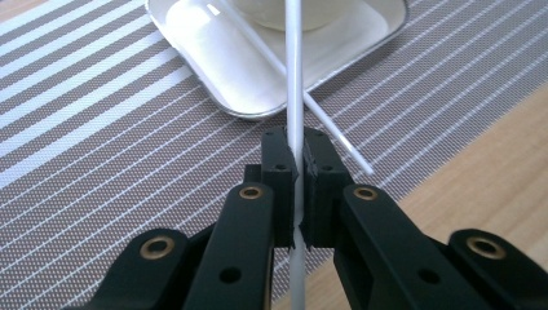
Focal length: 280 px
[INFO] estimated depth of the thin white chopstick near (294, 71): 10.3 cm
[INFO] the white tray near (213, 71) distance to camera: 19.7 cm
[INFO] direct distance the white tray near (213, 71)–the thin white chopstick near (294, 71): 11.1 cm
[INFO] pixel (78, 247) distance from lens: 16.0 cm
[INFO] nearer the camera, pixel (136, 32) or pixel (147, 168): pixel (147, 168)
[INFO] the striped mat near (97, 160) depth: 18.0 cm
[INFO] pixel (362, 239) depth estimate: 6.4 cm
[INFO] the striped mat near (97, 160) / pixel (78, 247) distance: 5.3 cm
